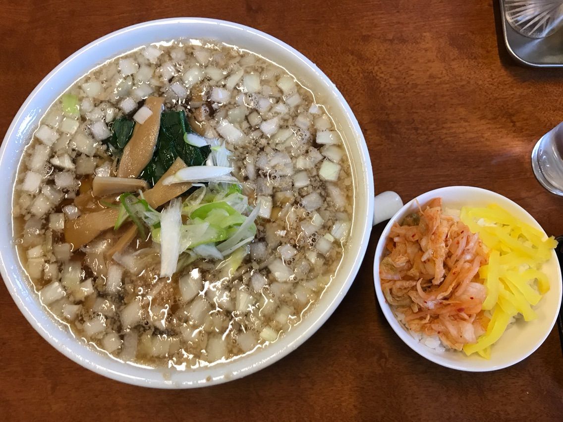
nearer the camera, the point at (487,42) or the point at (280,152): the point at (280,152)
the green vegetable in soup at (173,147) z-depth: 31.6 cm
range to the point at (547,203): 36.3 cm
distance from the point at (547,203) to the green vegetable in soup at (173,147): 24.5 cm
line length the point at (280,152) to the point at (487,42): 17.7 cm
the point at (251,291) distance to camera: 31.1 cm
